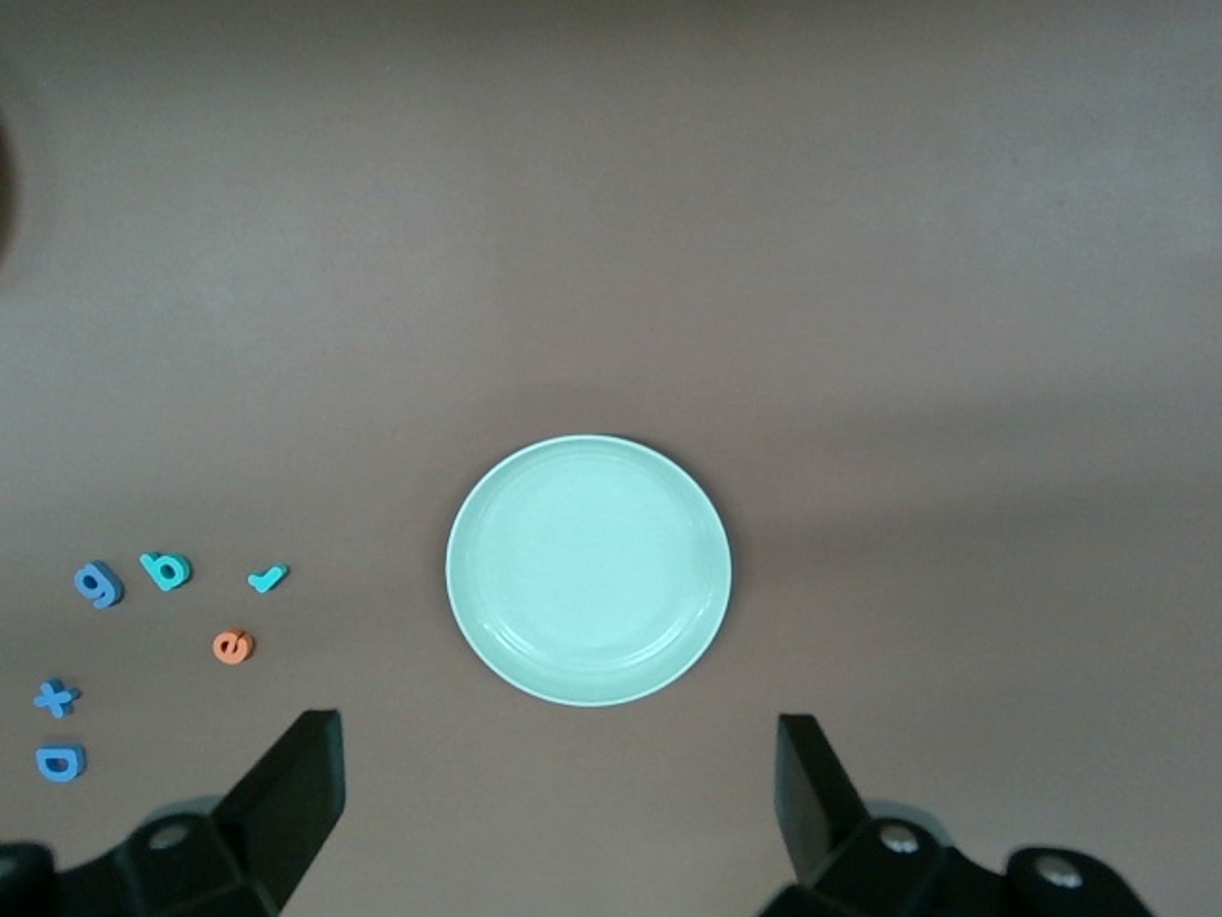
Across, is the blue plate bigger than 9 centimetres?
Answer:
Yes.
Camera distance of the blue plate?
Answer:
53.5 centimetres.
